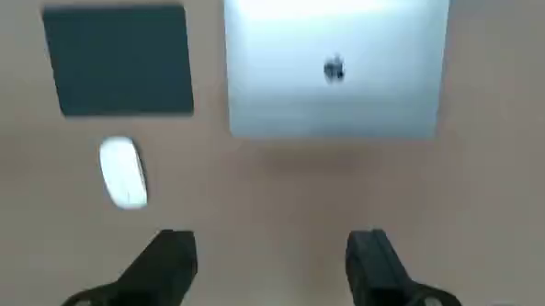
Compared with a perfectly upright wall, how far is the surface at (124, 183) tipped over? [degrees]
85

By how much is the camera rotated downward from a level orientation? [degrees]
70

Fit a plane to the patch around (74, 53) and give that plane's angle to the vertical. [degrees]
89

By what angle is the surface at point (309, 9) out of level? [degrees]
1

